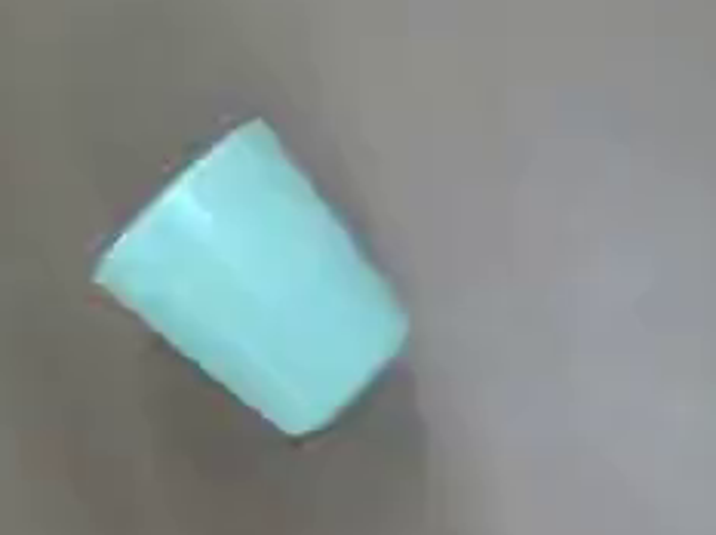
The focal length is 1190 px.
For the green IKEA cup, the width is 8.5 cm.
